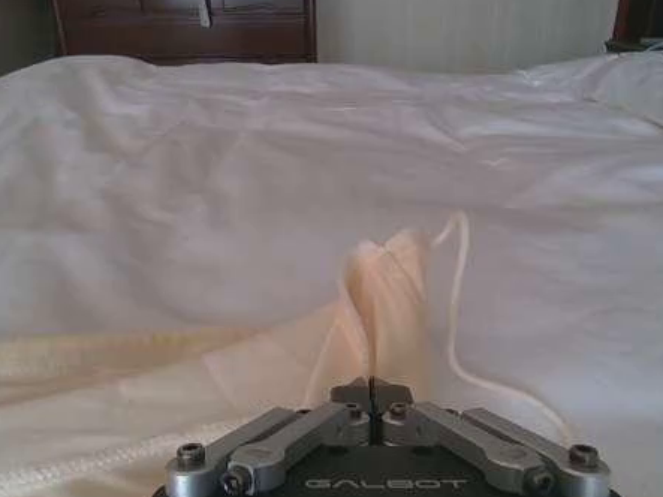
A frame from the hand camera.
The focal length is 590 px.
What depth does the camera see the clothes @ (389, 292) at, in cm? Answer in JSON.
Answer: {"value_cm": 24.8}
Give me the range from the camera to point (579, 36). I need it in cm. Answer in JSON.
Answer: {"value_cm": 314.2}
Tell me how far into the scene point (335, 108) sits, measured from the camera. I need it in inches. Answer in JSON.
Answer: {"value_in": 33.2}
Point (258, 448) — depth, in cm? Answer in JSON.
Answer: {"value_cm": 13.4}
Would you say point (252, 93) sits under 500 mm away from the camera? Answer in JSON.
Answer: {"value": false}
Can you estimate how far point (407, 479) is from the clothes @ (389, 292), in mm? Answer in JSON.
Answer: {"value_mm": 126}
